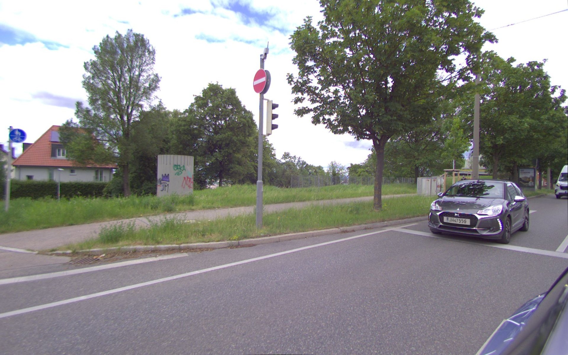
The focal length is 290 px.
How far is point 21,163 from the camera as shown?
40.9 metres

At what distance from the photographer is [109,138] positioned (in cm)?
3090

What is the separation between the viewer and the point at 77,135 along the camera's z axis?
32971 millimetres

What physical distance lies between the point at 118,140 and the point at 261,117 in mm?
31088

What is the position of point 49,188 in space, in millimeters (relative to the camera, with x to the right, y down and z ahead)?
(-32082, 1863, 40830)

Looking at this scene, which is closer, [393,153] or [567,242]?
[567,242]

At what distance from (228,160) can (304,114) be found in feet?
84.1

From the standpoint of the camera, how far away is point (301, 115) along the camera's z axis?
11559 millimetres

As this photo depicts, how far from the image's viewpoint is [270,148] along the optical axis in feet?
190

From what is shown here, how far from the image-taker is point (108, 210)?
9.66 metres

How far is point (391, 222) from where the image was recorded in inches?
358

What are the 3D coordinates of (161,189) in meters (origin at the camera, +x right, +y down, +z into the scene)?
(-6.61, 0.82, 16.42)

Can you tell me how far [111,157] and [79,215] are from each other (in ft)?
83.2

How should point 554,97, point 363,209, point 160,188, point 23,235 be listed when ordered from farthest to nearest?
point 554,97
point 160,188
point 363,209
point 23,235

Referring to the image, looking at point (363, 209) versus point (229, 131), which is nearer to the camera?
point (363, 209)

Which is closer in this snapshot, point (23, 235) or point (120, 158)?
point (23, 235)

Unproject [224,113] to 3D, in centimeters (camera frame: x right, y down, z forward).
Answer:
(-619, -646, 3249)

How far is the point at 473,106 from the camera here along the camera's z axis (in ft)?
68.9

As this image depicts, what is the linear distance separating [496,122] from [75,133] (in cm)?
4047

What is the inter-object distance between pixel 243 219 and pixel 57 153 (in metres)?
48.8

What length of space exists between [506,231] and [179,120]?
33.0 metres

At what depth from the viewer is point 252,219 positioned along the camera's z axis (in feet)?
26.1

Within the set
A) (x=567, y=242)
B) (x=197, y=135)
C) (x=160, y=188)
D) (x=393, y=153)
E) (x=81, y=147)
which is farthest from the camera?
(x=197, y=135)
